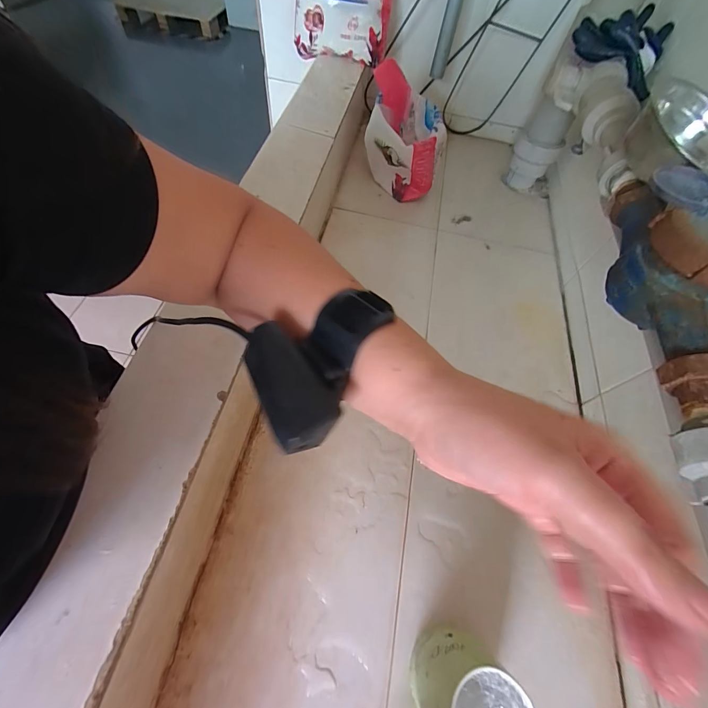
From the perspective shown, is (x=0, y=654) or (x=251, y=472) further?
(x=251, y=472)

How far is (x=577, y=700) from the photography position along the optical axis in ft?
1.198

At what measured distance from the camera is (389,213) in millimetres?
702

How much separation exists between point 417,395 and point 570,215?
0.733 metres

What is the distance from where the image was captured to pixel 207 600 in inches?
14.60

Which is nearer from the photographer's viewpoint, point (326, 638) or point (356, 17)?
point (326, 638)

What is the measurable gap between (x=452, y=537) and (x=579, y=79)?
710 millimetres

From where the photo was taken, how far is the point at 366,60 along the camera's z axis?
0.718 metres

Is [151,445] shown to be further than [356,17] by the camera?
No

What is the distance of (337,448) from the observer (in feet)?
1.491

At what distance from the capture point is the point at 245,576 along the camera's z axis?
0.384 metres

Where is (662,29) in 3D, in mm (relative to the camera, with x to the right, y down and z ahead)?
(482, -508, 518)

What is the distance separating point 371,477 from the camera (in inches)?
17.50

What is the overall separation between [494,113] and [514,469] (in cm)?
103.3

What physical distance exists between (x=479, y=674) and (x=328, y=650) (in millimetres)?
163

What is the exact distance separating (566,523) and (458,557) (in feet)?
1.136

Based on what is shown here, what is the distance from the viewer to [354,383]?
183 mm

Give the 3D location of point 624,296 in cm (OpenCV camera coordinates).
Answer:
(26.4, -5.6, 32.9)

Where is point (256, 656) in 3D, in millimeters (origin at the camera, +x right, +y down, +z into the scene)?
(-103, 317, 352)

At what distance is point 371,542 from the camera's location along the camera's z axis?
412 millimetres

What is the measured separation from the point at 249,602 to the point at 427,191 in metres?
0.777

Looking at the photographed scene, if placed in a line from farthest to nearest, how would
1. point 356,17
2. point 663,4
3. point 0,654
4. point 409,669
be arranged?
point 356,17, point 663,4, point 409,669, point 0,654

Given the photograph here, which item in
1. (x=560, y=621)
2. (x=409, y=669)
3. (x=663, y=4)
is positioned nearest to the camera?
(x=409, y=669)
